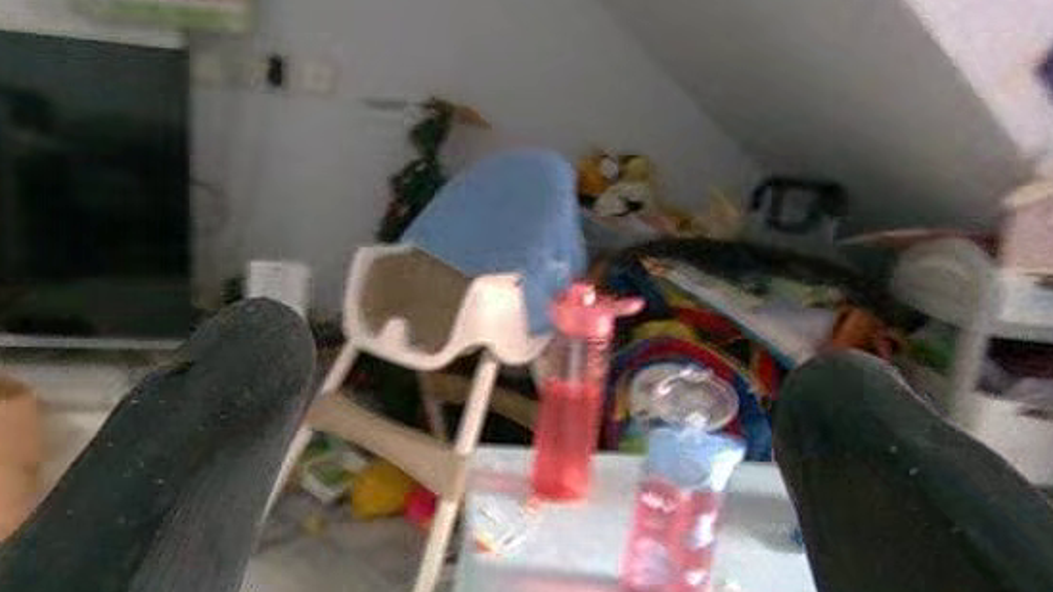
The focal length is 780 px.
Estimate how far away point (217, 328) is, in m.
0.092
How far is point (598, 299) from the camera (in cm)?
94.4
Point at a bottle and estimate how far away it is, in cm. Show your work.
Position in the image: (573, 361)
Endpoints: (542, 494), (600, 296)
Apparent size = √((600 - 542)² + (494 - 296)²) = 206 px
True size ≈ 25.6 cm
Distance = focal length · true size / apparent size = 780 · 25.6 / 206 = 96.9 cm
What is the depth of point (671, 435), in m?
0.725
